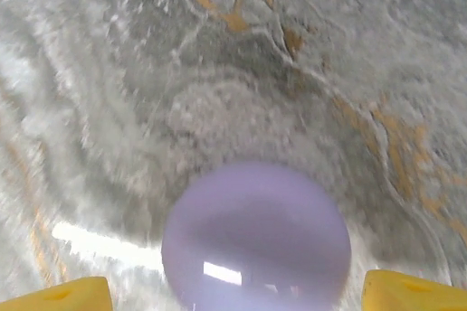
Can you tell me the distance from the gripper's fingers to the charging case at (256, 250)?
The gap is 14 millimeters.
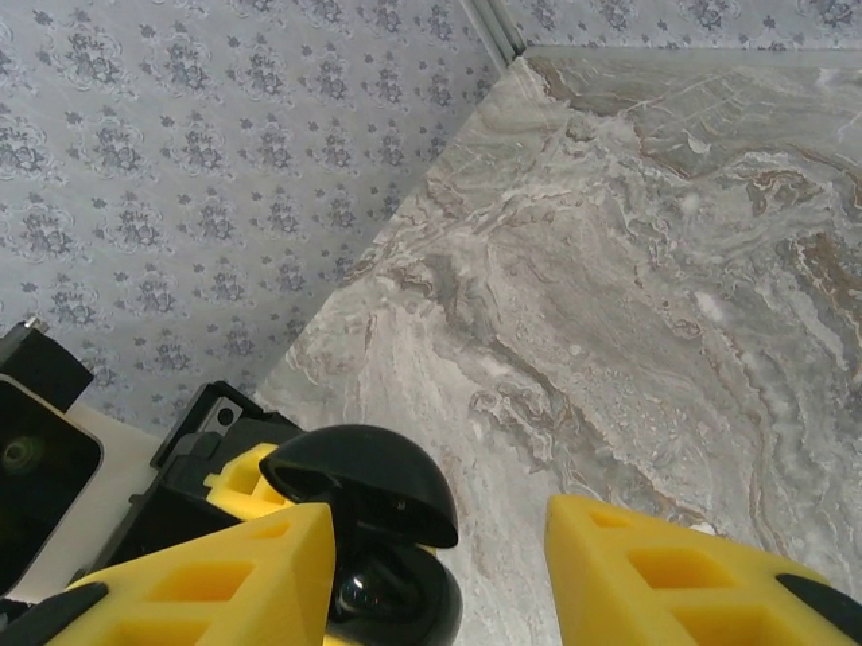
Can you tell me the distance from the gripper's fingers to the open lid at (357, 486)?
The gap is 20 millimeters.
